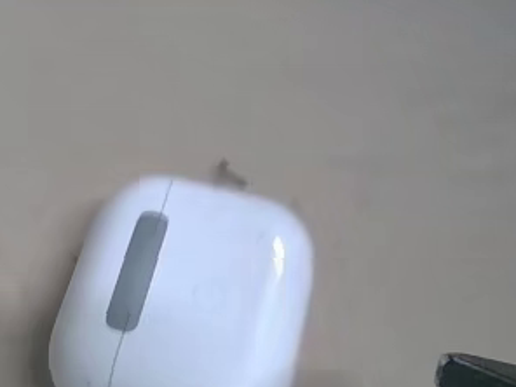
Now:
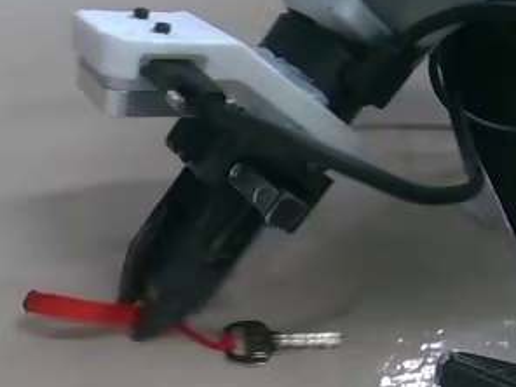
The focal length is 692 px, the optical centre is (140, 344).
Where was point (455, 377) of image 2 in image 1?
on the gripper
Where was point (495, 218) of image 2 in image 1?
out of view
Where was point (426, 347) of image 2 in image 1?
out of view
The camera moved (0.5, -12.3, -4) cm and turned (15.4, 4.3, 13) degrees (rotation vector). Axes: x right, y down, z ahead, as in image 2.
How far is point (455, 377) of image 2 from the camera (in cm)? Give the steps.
In image 1: it moves with the camera, so can't triangulate
Estimated depth ≈ 9.8 cm
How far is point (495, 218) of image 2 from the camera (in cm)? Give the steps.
In image 1: out of view, so can't triangulate
Estimated depth ≈ 33.2 cm
